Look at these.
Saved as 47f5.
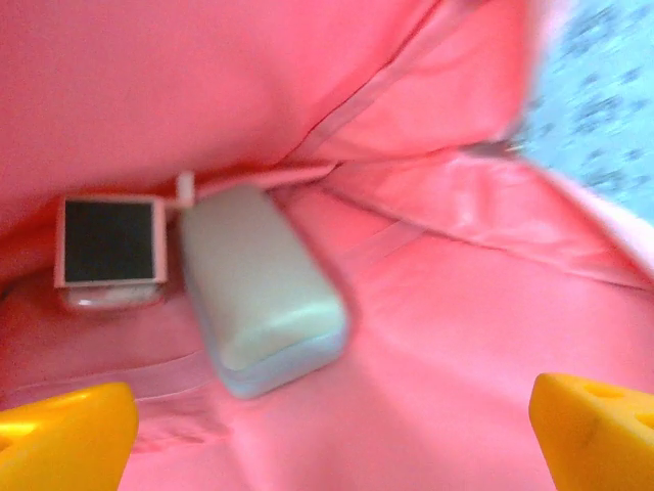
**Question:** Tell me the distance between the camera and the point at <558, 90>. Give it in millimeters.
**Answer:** 430

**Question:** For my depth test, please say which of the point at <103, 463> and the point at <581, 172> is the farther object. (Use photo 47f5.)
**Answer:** point at <581, 172>

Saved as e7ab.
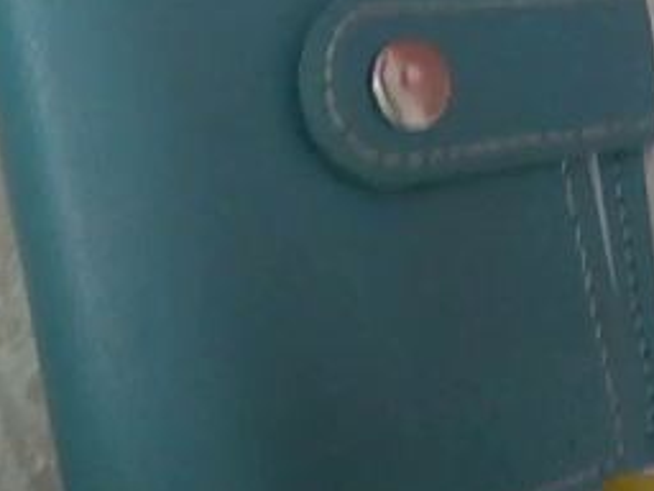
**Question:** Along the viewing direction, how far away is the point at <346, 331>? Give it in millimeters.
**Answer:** 111

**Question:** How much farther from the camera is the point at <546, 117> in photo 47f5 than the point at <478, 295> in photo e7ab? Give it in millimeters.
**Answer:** 336

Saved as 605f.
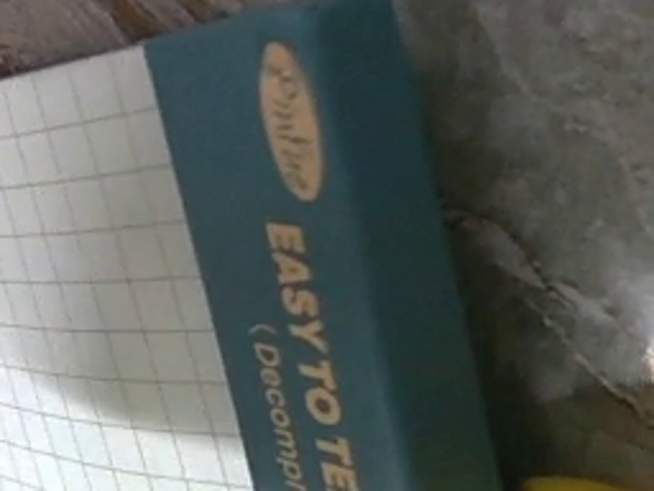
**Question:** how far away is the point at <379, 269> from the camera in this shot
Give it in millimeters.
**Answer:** 72

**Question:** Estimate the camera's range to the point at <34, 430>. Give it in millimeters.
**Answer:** 120

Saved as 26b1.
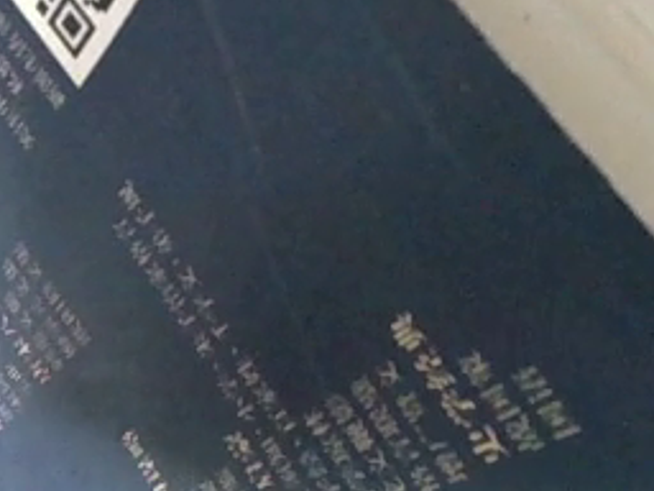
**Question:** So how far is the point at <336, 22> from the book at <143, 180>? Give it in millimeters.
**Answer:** 23

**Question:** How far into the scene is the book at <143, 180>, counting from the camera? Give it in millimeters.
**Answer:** 80

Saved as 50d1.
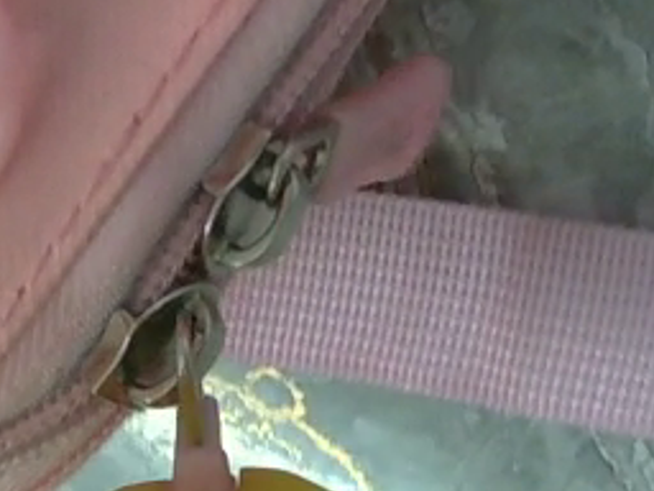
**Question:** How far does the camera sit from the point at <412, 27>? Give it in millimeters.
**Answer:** 135

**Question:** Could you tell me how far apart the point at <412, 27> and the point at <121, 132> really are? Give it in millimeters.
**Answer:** 66

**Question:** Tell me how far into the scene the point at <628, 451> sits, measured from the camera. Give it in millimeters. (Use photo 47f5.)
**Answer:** 65

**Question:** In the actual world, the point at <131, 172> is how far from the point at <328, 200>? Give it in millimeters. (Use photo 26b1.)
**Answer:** 19

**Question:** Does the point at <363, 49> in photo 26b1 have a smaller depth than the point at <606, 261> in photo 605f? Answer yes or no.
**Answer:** yes

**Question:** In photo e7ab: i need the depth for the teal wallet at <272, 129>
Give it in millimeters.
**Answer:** 107

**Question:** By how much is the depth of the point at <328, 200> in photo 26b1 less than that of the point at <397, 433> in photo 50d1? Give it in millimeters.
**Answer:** 81

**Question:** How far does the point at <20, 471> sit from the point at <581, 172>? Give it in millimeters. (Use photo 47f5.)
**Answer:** 551

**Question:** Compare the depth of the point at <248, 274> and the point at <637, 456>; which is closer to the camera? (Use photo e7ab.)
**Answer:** point at <248, 274>

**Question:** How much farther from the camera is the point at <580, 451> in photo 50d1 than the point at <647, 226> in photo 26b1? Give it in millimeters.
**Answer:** 88

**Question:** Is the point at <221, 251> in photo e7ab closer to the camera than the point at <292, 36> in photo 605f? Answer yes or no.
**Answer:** no

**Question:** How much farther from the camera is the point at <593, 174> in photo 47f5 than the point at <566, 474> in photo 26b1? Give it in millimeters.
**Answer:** 394

